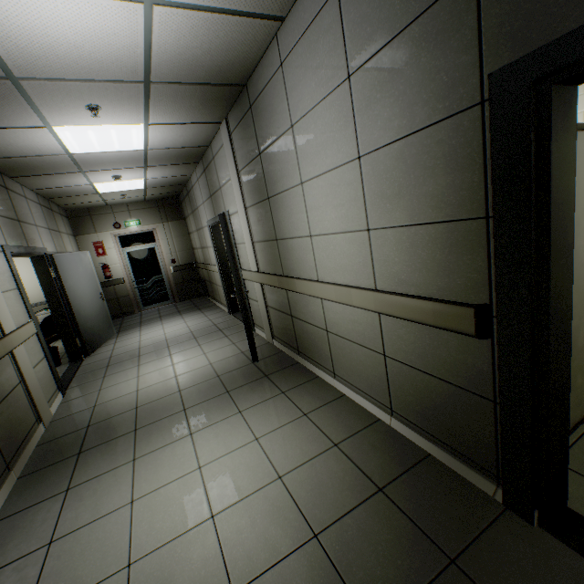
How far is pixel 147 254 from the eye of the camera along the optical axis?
9.30 metres

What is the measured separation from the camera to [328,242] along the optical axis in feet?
8.39

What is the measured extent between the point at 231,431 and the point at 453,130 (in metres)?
2.82

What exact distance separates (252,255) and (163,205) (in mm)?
6314

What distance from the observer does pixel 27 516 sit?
2.21 metres

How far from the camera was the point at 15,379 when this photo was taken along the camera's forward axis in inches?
123

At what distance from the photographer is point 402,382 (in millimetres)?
2186

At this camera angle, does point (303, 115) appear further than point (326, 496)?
Yes

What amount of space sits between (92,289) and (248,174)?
4879mm

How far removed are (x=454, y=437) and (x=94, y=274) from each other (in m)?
7.45

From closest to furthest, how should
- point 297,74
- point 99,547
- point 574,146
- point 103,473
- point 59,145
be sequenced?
point 574,146 < point 99,547 < point 297,74 < point 103,473 < point 59,145

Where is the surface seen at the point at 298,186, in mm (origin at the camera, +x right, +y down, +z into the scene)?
(65, -995, 2758)

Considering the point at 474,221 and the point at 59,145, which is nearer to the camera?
the point at 474,221

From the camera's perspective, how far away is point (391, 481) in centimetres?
194

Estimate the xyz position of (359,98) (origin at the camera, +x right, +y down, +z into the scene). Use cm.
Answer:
(43, -122, 184)

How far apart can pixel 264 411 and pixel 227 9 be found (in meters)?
3.34

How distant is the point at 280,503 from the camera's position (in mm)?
1935

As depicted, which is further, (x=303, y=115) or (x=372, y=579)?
(x=303, y=115)

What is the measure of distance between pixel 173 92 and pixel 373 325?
3062mm

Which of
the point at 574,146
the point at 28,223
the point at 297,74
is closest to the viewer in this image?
the point at 574,146

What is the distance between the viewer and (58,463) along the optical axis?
2.76 meters

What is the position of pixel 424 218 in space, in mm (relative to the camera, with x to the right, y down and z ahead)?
(753, -416, 1655)

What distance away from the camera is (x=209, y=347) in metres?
5.04
